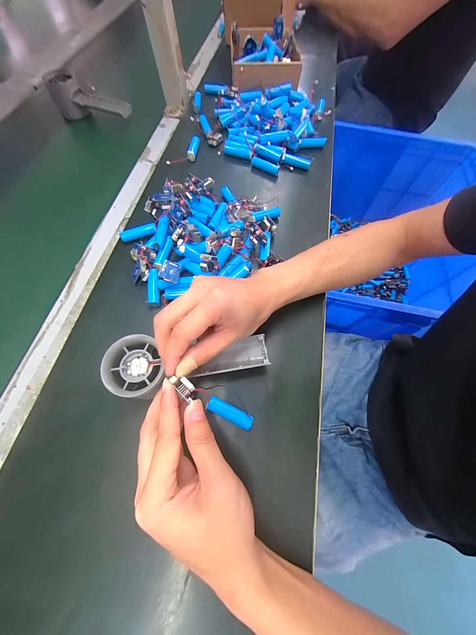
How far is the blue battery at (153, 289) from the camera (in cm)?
29.0
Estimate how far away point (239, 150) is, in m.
0.394
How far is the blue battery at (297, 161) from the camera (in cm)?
39.0
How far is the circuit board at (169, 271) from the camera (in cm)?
27.7
